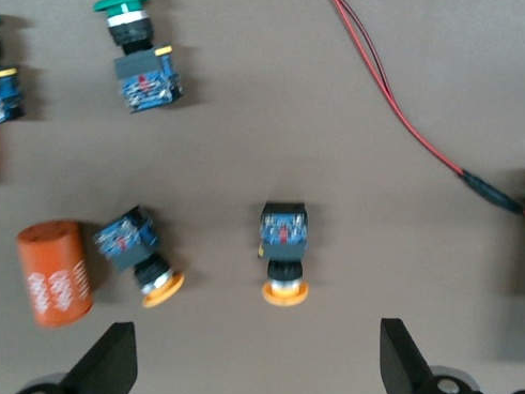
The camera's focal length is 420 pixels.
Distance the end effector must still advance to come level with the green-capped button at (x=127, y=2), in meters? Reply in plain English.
Only counting the approach direction, the green-capped button at (x=127, y=2) is forward of the fingertip plane by 0.127 m.

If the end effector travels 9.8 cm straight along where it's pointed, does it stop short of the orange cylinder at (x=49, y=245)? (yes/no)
yes

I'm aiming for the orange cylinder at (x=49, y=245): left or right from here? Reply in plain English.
From the hand's current position, the orange cylinder at (x=49, y=245) is to the left.

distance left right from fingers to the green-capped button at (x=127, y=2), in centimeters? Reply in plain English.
I need to move sideways to line up with the green-capped button at (x=127, y=2), and the move is 9.7 cm to the left.

